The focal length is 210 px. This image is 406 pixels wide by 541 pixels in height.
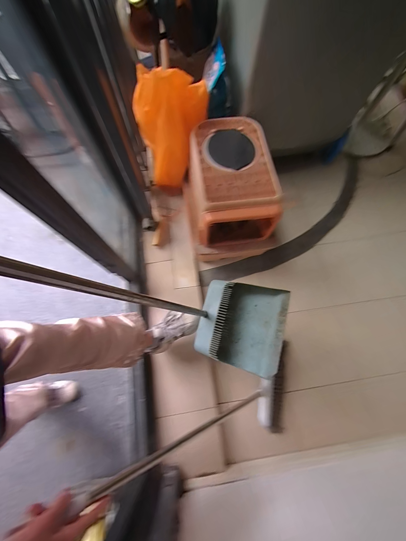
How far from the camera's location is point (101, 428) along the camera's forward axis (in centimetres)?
81.1

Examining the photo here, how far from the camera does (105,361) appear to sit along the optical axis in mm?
569

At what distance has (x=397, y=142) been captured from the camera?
1.157m

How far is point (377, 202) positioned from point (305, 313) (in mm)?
702

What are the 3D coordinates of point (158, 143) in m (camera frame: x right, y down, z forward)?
(-0.194, -0.553, 0.928)

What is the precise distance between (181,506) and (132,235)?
0.985 m

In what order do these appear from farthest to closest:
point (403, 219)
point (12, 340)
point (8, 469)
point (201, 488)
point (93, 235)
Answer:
point (403, 219) > point (8, 469) > point (201, 488) > point (93, 235) > point (12, 340)

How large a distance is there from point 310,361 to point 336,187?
852 mm

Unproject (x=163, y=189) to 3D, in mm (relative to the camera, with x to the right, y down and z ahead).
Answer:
(-193, -395, 1035)

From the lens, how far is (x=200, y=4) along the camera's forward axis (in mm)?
712

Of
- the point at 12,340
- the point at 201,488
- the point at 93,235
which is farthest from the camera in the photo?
the point at 201,488

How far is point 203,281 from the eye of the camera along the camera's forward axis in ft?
3.048

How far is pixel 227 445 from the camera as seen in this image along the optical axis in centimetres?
75.5

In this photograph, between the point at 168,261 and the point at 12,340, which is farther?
the point at 168,261

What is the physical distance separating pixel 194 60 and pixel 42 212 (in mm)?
858

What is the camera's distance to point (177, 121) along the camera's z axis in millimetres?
835

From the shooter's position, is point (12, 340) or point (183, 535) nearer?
point (12, 340)

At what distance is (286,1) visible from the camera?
584 mm

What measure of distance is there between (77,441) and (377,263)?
4.755 feet

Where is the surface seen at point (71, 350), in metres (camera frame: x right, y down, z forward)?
(-0.272, 0.165, 0.439)

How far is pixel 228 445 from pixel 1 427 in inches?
26.90

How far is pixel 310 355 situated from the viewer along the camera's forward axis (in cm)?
86.5
